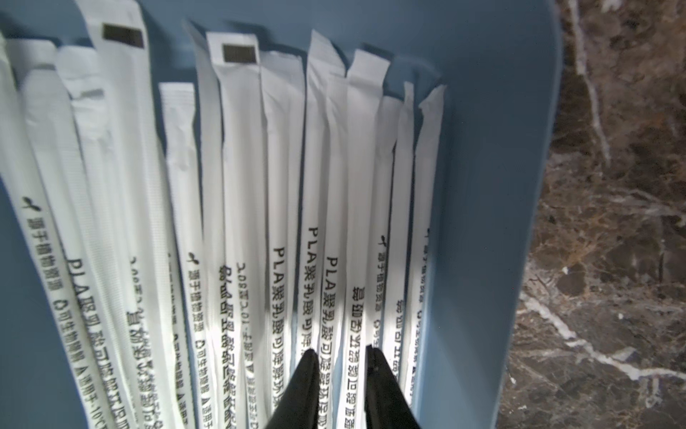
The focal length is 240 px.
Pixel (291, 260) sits 10 centimetres from the camera.
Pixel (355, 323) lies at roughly 11 centimetres from the camera.
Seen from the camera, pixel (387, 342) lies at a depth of 12 centimetres.
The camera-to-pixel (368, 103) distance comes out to 9 centimetres.
